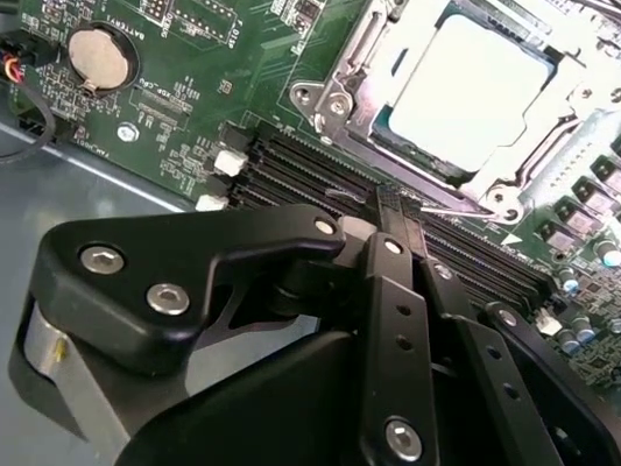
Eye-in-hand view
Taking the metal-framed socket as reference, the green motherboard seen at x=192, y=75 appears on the left side in the photo.
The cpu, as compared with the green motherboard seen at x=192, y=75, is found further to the right in the image.
